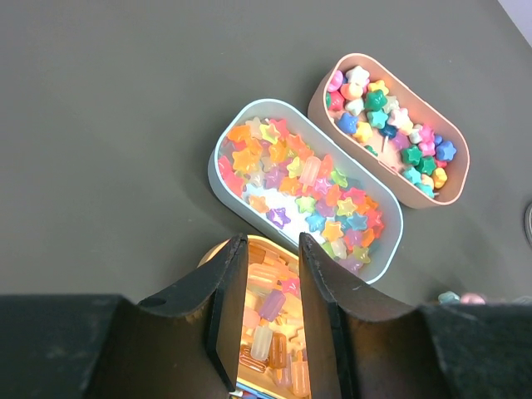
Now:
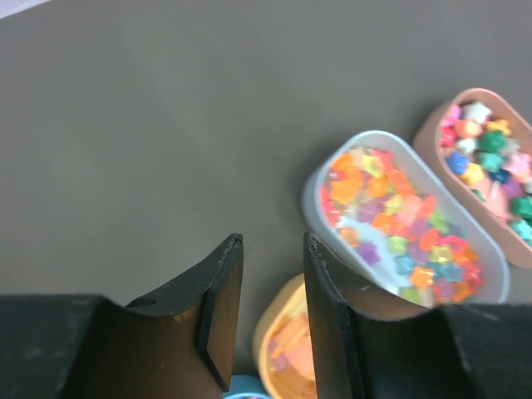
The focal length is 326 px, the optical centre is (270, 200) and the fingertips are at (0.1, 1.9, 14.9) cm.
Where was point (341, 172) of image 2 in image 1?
[241, 142]
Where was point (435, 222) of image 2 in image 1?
[335, 178]
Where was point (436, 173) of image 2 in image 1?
[330, 134]
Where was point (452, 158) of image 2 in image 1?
[343, 119]
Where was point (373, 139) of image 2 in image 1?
[266, 107]
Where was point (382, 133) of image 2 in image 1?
[274, 101]
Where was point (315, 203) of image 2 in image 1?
[219, 175]
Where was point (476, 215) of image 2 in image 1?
[372, 168]
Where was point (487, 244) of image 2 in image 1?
[384, 192]
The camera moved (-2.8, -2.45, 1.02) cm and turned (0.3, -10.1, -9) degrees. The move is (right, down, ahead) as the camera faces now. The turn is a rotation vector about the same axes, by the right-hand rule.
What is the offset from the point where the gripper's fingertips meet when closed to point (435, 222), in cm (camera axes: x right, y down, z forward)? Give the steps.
Same point in image 1: (335, 178)
Lens distortion: small
With the camera's turn undone = (335, 178) rotated by (-0.3, 10.1, 9) degrees = (400, 194)
Disparity in x = 400 - 435 = -35 px
Pixels from centre = 400 - 270 = 130 px
Depth = (focal length · move right - pixels from centre · move ahead) / disparity = (326 · (-2.8) - 130 · 1.02) / (-35) = (-912.8 - 132.6) / (-35) = -1045.4 / (-35) = 29.9 cm
Right of the camera = (x - centre x) · depth / focal length = (435 - 270) · 29.9 / 326 = 15.1 cm
Down from the camera = (y - centre y) · depth / focal length = (222 - 200) · 29.9 / 326 = 2.0 cm
From the fingertips = (right, down, depth) - fingertips = (15.1, 2.0, 29.9) - (0.1, 1.9, 14.9) = (15.0, 0.1, 15.0) cm
If I closed now, would that point be between the fingertips? no
